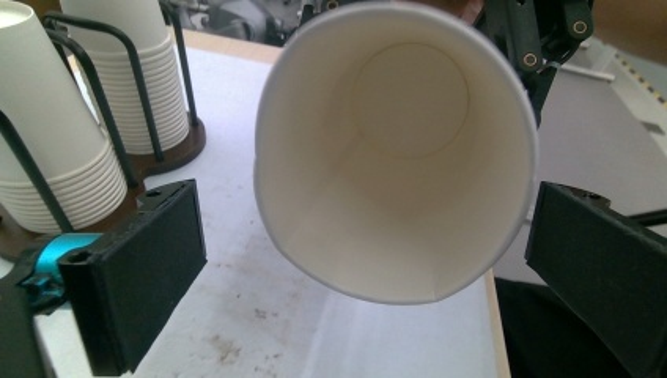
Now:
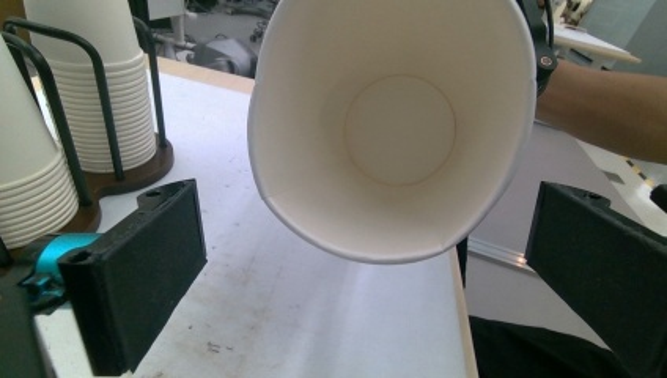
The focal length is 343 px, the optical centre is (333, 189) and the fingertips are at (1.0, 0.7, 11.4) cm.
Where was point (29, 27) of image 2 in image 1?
[66, 21]
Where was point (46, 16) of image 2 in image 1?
[79, 7]
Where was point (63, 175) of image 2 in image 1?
[112, 161]
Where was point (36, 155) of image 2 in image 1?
[88, 144]
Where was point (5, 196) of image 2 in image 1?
[68, 184]
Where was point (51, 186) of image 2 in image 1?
[103, 173]
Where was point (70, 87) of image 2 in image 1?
[109, 76]
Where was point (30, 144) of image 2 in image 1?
[81, 136]
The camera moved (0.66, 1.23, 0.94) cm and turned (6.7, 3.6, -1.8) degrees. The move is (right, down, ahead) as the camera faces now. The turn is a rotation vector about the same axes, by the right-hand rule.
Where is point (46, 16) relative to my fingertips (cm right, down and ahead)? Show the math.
Match in image 1: (79, 7)
Lens distortion: small
Without the rotation = (79, 7) rotated by (-6.7, -3.6, 1.8) degrees = (65, 40)
Disparity in y = 40 - 16 = 24 px
Pixels from centre = 40 - 189 = -149 px
Depth = (focal length · move down - pixels from centre · move ahead) / disparity = (343 · 1.23 - (-149) · 0.94) / 24 = (421.89 - (-140.06)) / 24 = 561.95 / 24 = 23.4 cm
Right of the camera ≈ -19.8 cm
Down from the camera ≈ -11.9 cm
From the fingertips = (right, down, depth) - fingertips = (-19.8, -11.9, 23.4) - (1.0, 0.7, 11.4) = (-20.8, -12.6, 12.0) cm
Is that point where the fingertips would close? no
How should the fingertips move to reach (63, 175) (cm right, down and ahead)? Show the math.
Match in image 1: (112, 161)
Lens distortion: small
Without the rotation = (112, 161) rotated by (-6.7, -3.6, 1.8) degrees = (82, 193)
Disparity in x = 82 - 63 = 19 px
Pixels from centre = 82 - 333 = -251 px
Depth = (focal length · move right - pixels from centre · move ahead) / disparity = (343 · 0.66 - (-251) · 0.94) / 19 = (226.38 - (-235.94)) / 19 = 462.32 / 19 = 24.3 cm
Right of the camera ≈ -19.4 cm
Down from the camera ≈ -1.0 cm
From the fingertips = (right, down, depth) - fingertips = (-19.4, -1.0, 24.3) - (1.0, 0.7, 11.4) = (-20.4, -1.7, 12.9) cm
Is that point where the fingertips would close? no
